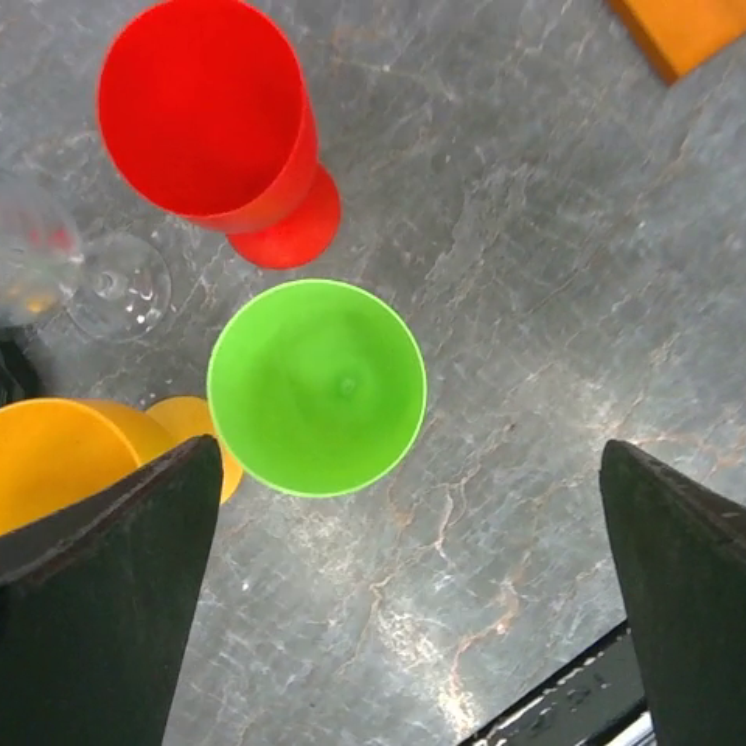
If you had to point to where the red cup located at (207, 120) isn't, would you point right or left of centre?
Right.
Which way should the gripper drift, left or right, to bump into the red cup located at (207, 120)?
Left.
